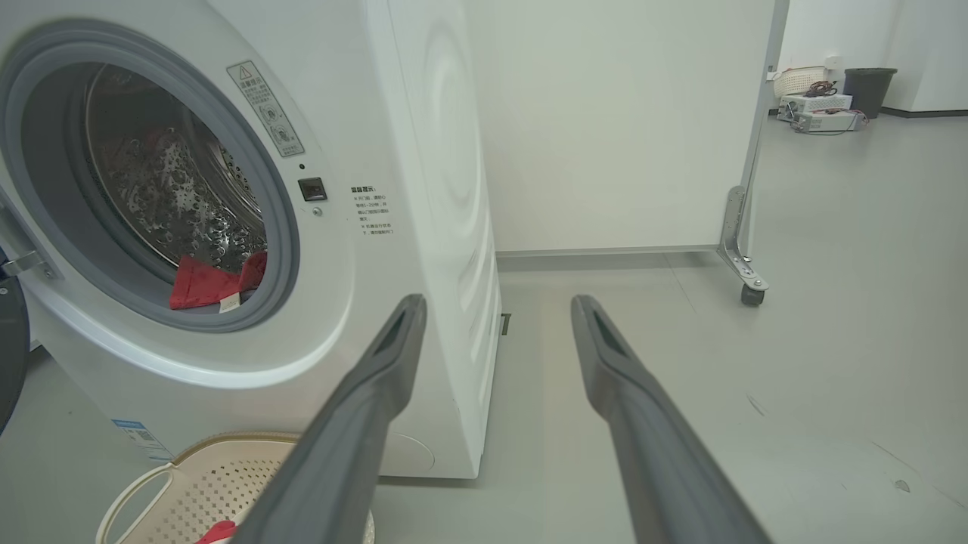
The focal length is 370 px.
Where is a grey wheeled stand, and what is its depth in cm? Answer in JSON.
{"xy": [741, 263], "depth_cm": 87.9}
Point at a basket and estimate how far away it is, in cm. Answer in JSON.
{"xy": [220, 474], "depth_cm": 50.5}
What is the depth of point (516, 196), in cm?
93.3
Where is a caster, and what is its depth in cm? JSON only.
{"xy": [751, 297], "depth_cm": 81.2}
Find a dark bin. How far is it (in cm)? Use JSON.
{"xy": [868, 80], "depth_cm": 193.8}
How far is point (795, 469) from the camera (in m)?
0.507
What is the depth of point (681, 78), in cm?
74.0
